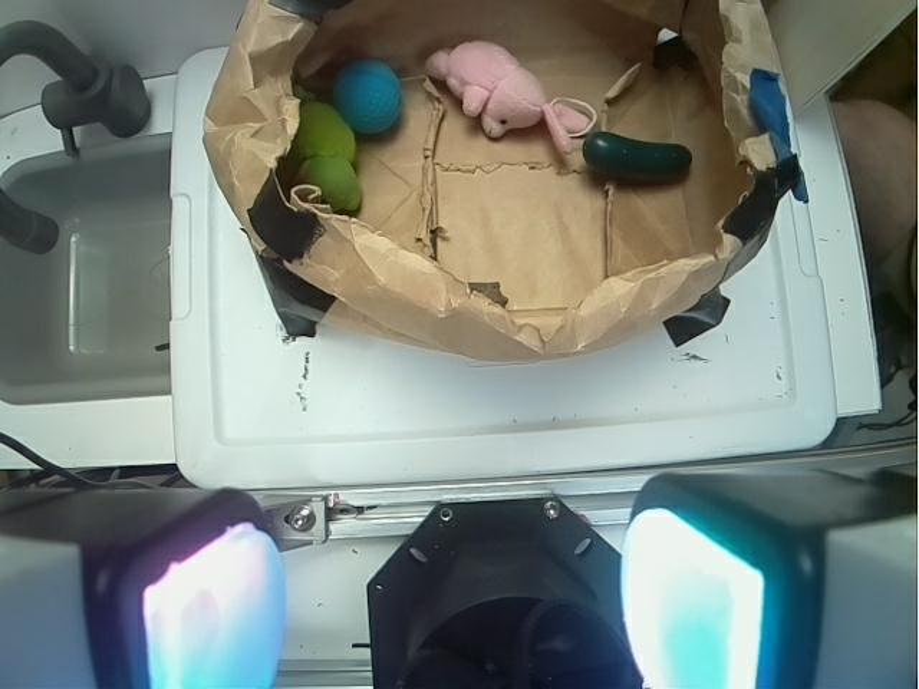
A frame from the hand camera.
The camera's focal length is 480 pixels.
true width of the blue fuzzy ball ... 41mm
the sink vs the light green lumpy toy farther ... The sink
